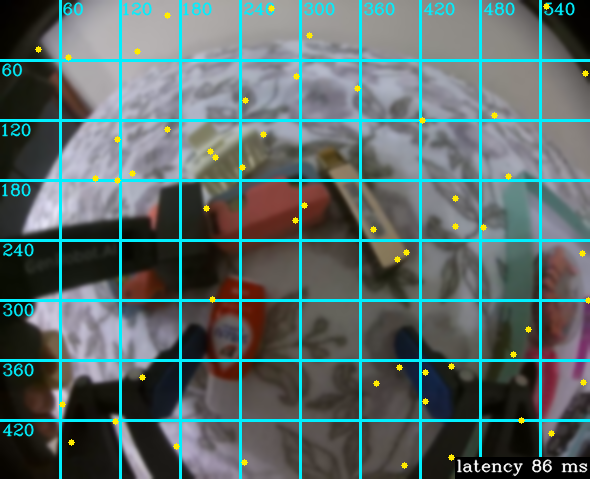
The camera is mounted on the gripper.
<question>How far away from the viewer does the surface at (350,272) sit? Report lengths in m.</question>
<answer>The range from the camera to the surface at (350,272) is 0.122 m.</answer>
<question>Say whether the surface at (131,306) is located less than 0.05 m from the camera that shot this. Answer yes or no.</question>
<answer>No.</answer>
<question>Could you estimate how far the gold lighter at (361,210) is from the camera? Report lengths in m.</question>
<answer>From the viewpoint of this photo, the gold lighter at (361,210) is 0.111 m away.</answer>
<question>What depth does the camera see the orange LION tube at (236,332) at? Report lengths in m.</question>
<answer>The range from the camera to the orange LION tube at (236,332) is 0.101 m.</answer>
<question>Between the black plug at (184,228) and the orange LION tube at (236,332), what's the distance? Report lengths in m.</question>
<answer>The real-world distance between the black plug at (184,228) and the orange LION tube at (236,332) is approximately 0.056 m.</answer>
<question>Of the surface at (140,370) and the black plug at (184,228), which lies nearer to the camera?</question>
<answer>Between the surface at (140,370) and the black plug at (184,228), the lens is nearest to the surface at (140,370).</answer>
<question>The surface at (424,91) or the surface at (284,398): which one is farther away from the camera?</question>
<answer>Comparing how far the surface at (424,91) and the surface at (284,398) are from the camera, the farther is the surface at (424,91).</answer>
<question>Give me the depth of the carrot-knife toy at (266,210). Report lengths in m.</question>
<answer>The picture puts the carrot-knife toy at (266,210) at a depth of 0.117 m.</answer>
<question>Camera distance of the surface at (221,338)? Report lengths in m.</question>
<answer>Looking through the camera, the surface at (221,338) is about 0.100 m away.</answer>
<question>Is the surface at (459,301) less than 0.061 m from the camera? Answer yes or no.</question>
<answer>No.</answer>
